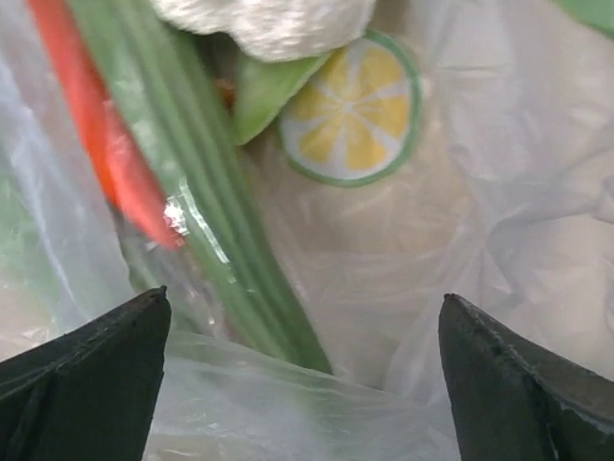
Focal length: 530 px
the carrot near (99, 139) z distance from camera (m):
0.21
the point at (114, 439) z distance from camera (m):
0.11
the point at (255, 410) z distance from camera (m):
0.25
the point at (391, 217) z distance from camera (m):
0.22
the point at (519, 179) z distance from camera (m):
0.20
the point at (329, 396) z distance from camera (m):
0.24
